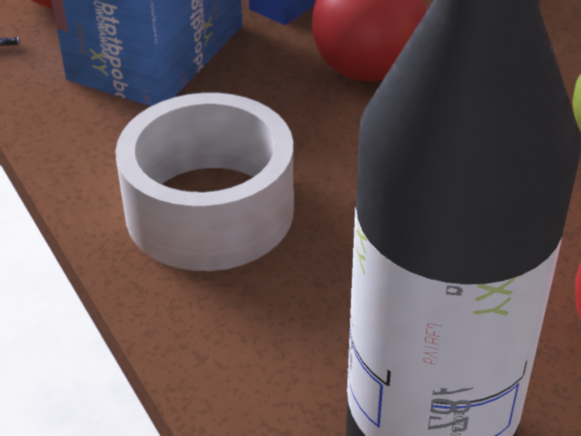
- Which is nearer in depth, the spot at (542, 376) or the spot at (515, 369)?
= spot at (515, 369)
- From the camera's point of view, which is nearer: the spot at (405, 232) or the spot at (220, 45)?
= spot at (405, 232)
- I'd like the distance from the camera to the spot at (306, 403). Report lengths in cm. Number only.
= 51.6
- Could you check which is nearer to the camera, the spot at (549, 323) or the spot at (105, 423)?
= spot at (549, 323)
